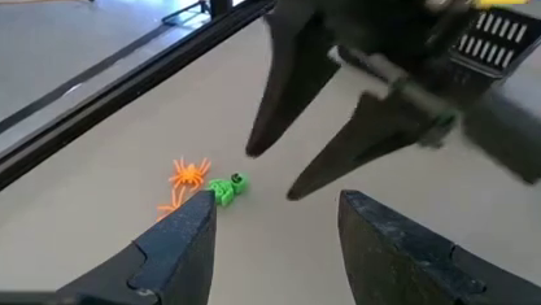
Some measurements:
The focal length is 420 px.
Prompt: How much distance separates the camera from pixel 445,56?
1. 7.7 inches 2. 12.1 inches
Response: 1. 7.7 inches

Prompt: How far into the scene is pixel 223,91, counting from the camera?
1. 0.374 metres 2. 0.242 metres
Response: 1. 0.374 metres

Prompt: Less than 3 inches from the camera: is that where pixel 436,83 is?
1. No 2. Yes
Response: 1. No

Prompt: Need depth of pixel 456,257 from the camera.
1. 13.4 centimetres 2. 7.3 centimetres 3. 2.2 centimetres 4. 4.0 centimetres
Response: 2. 7.3 centimetres

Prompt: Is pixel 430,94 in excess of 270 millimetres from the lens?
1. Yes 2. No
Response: 2. No

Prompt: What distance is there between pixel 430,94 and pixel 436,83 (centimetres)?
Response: 0.7 centimetres

